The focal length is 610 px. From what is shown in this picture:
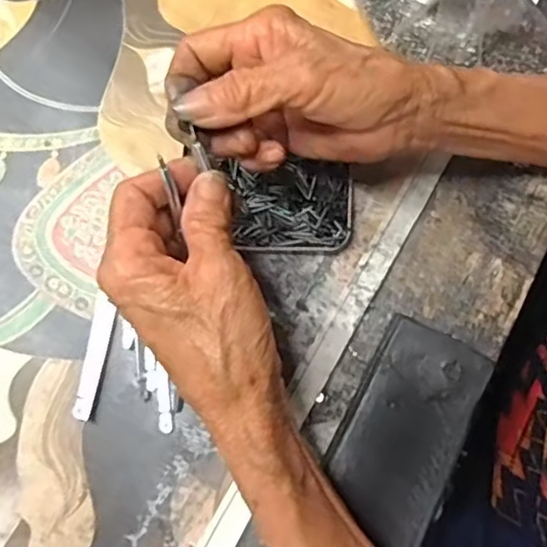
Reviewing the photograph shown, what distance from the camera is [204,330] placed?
0.24 meters

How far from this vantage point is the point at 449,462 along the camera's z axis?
1.020ft

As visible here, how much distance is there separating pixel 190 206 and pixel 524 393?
25.8cm

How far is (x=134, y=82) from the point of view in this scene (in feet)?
1.21

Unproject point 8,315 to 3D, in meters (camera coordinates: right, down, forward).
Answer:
(-0.140, 0.021, 0.355)

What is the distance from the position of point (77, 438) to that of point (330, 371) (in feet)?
0.44

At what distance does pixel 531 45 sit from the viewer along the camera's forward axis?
1.090 feet

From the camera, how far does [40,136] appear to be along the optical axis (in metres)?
0.37

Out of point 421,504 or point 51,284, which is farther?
point 51,284

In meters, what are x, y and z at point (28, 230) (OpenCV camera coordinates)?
(-0.135, -0.026, 0.363)

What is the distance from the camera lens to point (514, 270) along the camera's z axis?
330 mm

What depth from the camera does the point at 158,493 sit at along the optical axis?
0.33 meters

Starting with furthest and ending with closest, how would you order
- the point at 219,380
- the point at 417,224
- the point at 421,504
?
the point at 417,224 → the point at 421,504 → the point at 219,380

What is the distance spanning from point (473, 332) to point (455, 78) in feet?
0.45

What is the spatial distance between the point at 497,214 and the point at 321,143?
4.67 inches

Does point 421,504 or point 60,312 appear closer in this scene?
point 421,504

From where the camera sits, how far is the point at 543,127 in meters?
0.28

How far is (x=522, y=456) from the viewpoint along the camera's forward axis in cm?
38.8

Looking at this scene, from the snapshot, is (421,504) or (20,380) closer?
(421,504)

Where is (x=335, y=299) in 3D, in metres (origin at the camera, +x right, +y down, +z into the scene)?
(0.035, 0.013, 0.338)

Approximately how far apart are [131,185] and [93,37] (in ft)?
0.53

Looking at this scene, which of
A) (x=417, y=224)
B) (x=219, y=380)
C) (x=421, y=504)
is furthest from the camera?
(x=417, y=224)

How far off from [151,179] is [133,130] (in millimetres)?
108
